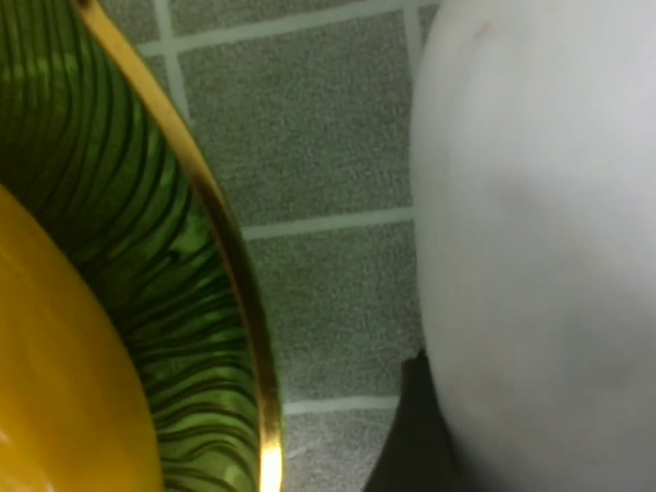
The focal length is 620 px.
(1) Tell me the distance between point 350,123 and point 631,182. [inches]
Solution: 2.7 inches
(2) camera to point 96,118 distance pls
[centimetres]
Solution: 12.6 centimetres
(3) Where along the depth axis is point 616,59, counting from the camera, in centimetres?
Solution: 7.1 centimetres
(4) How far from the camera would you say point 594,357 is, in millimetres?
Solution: 76 millimetres
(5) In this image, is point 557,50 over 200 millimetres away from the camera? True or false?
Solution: False
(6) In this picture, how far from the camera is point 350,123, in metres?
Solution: 0.130 metres
